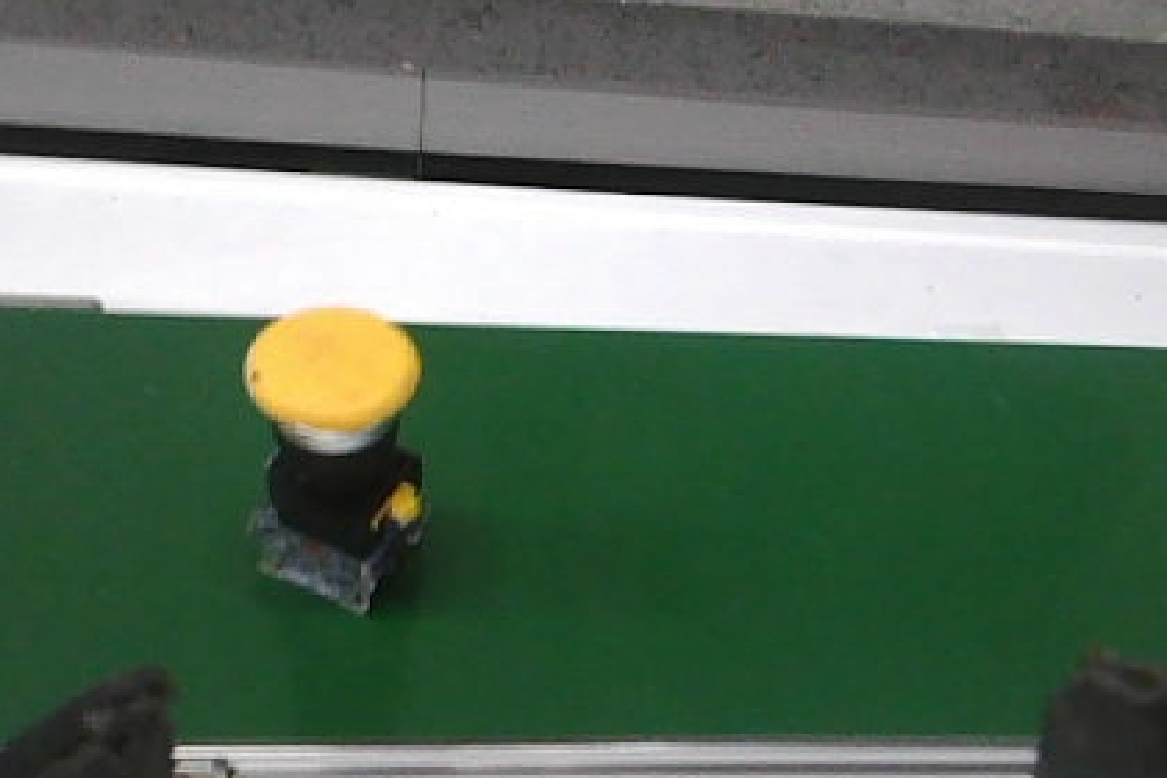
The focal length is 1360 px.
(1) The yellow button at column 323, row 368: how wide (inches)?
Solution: Around 1.5 inches
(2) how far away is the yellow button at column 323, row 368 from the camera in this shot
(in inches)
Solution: Around 11.7 inches
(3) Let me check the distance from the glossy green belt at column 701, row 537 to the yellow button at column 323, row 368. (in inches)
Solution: Around 5.0 inches
